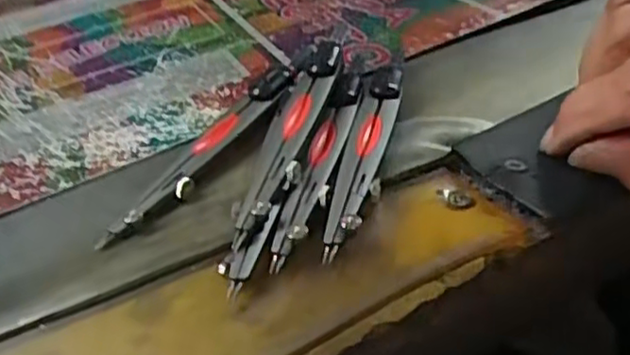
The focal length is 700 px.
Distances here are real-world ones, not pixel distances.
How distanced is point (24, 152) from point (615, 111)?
22.1cm

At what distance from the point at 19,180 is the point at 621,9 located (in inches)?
8.74

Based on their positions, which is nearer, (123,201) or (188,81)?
(123,201)

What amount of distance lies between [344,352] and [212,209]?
7.4 cm

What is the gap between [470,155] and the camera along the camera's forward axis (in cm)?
24.8

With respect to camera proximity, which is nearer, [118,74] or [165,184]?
[165,184]

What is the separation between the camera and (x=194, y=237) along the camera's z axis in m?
0.23

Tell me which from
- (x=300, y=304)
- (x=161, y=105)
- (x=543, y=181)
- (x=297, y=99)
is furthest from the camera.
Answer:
(x=161, y=105)

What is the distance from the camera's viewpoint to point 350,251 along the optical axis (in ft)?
0.72

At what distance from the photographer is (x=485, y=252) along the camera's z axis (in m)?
0.22

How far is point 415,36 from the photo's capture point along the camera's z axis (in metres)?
0.33

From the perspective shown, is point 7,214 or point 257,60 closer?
point 7,214

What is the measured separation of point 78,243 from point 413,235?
0.368ft

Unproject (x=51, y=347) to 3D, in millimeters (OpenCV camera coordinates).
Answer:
(-77, 50, 202)

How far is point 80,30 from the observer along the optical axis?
1.200ft

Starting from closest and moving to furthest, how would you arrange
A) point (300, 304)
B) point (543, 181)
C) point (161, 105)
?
1. point (300, 304)
2. point (543, 181)
3. point (161, 105)

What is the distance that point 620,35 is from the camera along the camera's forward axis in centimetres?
21.6

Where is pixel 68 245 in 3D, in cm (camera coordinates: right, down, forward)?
(-8.3, 2.3, 23.4)

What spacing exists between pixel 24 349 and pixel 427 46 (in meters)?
0.21

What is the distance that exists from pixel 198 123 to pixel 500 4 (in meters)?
0.16

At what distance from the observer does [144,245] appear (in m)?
0.23

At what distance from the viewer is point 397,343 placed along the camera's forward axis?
210 mm

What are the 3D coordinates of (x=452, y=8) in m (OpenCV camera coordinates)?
(0.070, -0.086, 0.353)
